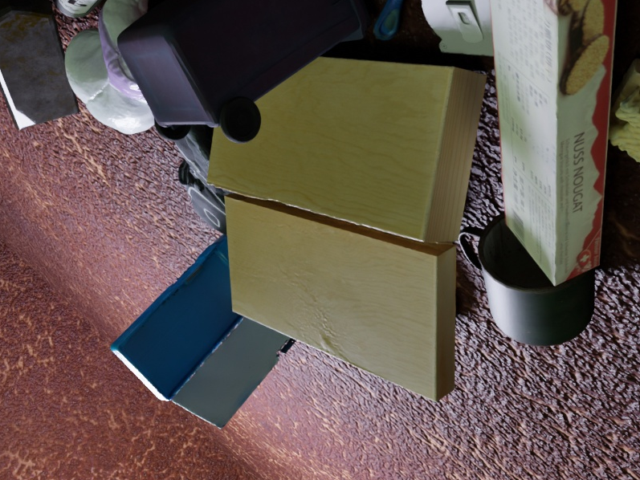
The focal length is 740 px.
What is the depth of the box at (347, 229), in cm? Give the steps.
Edges: (427, 64), (427, 398)
Actual size ≈ 27.7 cm
Apparent size = 398 - 64 = 334 px
Depth = focal length * actual size / apparent size = 740 * 27.7 / 334 = 61.4 cm
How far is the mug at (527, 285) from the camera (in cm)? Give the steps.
Edges: (460, 240), (590, 320)
Actual size ≈ 12.0 cm
Apparent size = sqrt((590 - 460)^2 + (320 - 240)^2) = 153 px
Depth = focal length * actual size / apparent size = 740 * 12.0 / 153 = 58.0 cm
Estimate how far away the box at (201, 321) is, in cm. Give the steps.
Edges: (226, 237), (113, 352)
Actual size ≈ 19.1 cm
Apparent size = sqrt((226 - 113)^2 + (352 - 237)^2) = 161 px
Depth = focal length * actual size / apparent size = 740 * 19.1 / 161 = 87.8 cm
